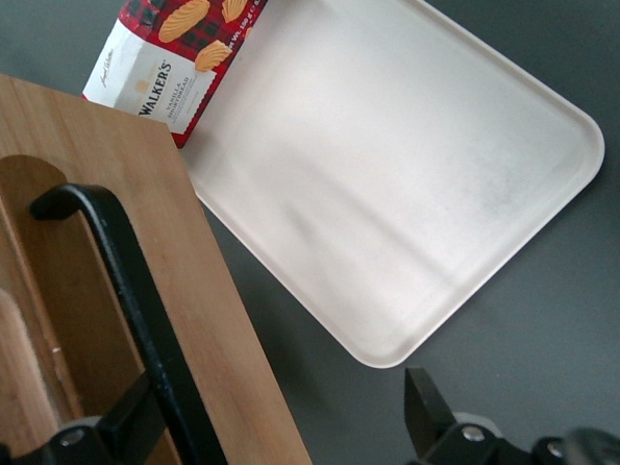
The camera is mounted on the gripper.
Depth check: which is nearer the camera, pixel (617, 58) or the handle at (138, 298)?

the handle at (138, 298)

Give me the direct distance from pixel (420, 447) to the handle at (138, 298). In millimetres, please.

approx. 97 millimetres

If I drew a straight line from pixel (401, 58) to pixel (190, 100), how long would it be? In millimetres, please.

approx. 208 millimetres

Please give distance of pixel (345, 28) from pixel (141, 241). In millimetres, please.

approx. 279 millimetres

How far do you reckon pixel (69, 34) is from pixel (617, 58)? In millimetres, please.

approx. 574 millimetres

How far away does pixel (190, 100) sit from the point where this was shot? In millimetres, please.

approx. 403 millimetres

